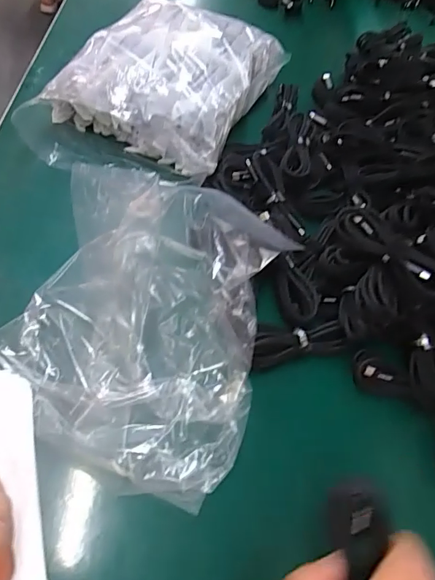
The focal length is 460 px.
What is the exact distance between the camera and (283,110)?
1.818ft

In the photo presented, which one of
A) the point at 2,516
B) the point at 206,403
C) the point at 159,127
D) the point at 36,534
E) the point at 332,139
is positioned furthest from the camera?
the point at 332,139

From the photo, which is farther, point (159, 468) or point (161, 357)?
point (161, 357)

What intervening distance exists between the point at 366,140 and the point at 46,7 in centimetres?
168.9

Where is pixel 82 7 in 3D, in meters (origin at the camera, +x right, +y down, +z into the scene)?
(-0.193, -0.403, 0.627)

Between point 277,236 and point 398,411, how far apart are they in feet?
0.563

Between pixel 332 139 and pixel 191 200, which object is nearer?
pixel 191 200

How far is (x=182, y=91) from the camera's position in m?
0.466

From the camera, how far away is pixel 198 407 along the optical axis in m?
0.368

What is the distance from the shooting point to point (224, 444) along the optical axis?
1.167 feet

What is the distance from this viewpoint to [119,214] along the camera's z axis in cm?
36.6

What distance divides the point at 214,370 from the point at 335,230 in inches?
7.48

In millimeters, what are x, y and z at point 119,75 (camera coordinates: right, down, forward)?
(-100, -218, 451)

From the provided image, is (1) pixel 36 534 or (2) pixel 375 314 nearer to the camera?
(1) pixel 36 534

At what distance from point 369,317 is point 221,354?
124 mm

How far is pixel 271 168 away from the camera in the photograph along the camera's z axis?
490mm

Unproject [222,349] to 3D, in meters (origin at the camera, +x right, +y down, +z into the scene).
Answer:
(0.003, 0.050, 0.390)

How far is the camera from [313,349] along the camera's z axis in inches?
16.14

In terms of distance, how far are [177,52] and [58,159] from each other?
17.5 cm

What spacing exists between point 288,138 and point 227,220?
0.652 feet

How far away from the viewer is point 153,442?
0.331 m

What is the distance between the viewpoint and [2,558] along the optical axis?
10.02 inches

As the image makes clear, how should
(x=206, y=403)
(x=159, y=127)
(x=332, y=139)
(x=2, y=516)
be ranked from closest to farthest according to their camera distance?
1. (x=2, y=516)
2. (x=206, y=403)
3. (x=159, y=127)
4. (x=332, y=139)
